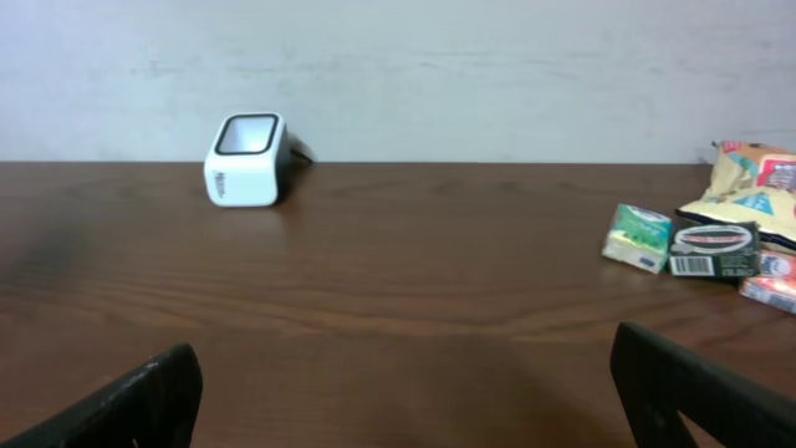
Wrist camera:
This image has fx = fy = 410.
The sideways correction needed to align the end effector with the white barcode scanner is 18.0 cm left.
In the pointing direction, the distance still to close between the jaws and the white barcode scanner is 39.8 cm.
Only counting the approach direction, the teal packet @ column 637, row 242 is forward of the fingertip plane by 26.4 cm.
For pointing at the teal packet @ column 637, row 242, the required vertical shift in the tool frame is down.
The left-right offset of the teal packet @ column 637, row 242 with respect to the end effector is 22.6 cm right.
